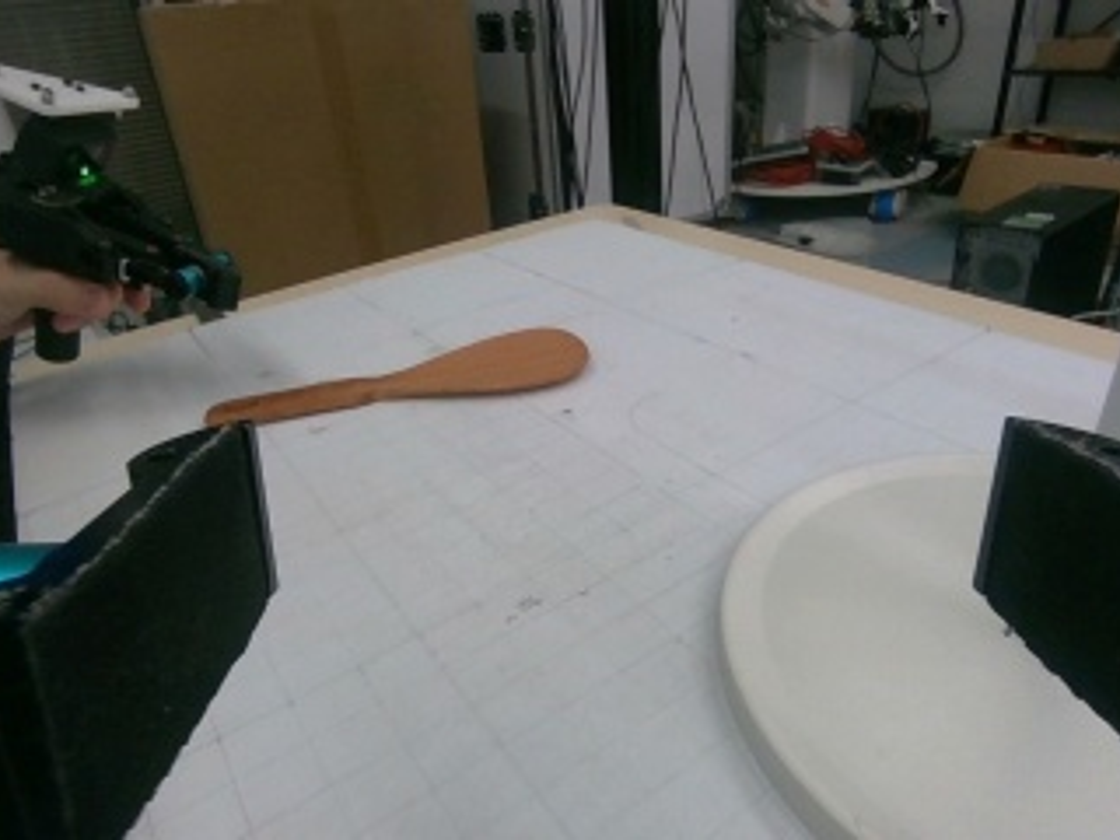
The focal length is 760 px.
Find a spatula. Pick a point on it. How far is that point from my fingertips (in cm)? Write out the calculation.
Where the fingertips would meet: pixel (602, 463), depth: about 11.2 cm
Spatula: pixel (449, 372), depth: about 45.2 cm
Forward = object depth - fingertip depth = 45.2 - 11.2 = 34.0 cm
Right of the fingertips: about -6.4 cm
Down from the fingertips: about -3.4 cm
Total distance = sqrt(forward^2 + right^2 + down^2) = sqrt(34.0^2 + (-6.4)^2 + (-3.4)^2) = 34.8 cm
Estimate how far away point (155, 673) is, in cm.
6.7
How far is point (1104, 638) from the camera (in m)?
0.075
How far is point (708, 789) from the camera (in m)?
0.210
